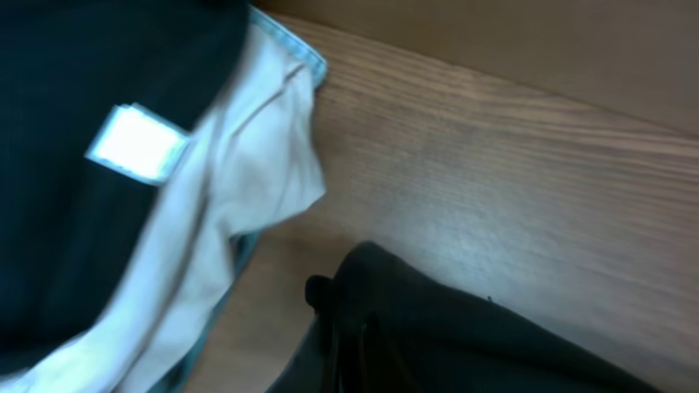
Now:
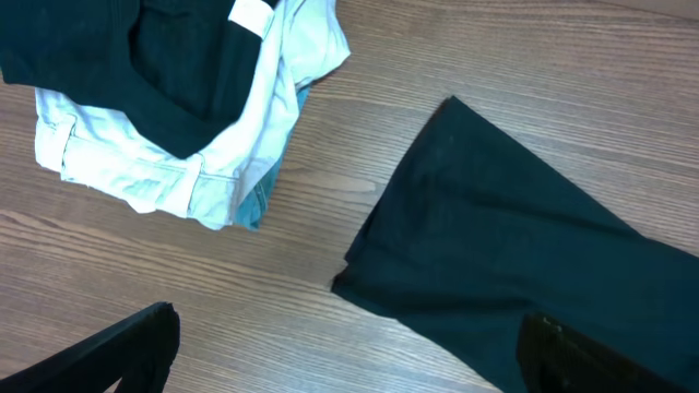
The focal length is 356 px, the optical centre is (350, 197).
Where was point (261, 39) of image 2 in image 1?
[157, 186]
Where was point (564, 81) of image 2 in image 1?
[651, 252]
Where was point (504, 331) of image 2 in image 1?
out of view
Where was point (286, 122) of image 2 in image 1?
[212, 293]
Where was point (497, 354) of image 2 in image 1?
out of view
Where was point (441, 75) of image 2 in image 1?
[464, 224]
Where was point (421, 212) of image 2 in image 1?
out of view
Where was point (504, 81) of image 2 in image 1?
[558, 242]
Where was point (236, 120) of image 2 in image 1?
[93, 323]
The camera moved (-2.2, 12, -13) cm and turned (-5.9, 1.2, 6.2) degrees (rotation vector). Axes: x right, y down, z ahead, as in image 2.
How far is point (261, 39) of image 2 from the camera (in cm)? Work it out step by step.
Match in image 1: (157, 186)
Lens distortion: small
Without the rotation = (157, 186) rotated by (5.9, -1.2, -6.2) degrees = (144, 171)
Shift in y = 171 - 39 = 132 px
Pixels from centre = 171 - 197 = -26 px
Depth = (focal length × move down - pixels from centre × move ahead) / shift = (356 × 12 - (-26) × (-13)) / 132 = (4272 - 338) / 132 = 3934 / 132 = 29.8 cm
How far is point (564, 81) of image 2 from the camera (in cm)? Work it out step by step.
Match in image 1: (651, 252)
Lens distortion: small
Without the rotation = (651, 252) rotated by (5.9, -1.2, -6.2) degrees = (639, 183)
Shift in y = 183 - 81 = 102 px
Pixels from centre = 183 - 197 = -14 px
Depth = (focal length × move down - pixels from centre × move ahead) / shift = (356 × 12 - (-14) × (-13)) / 102 = (4272 - 182) / 102 = 4090 / 102 = 40.1 cm
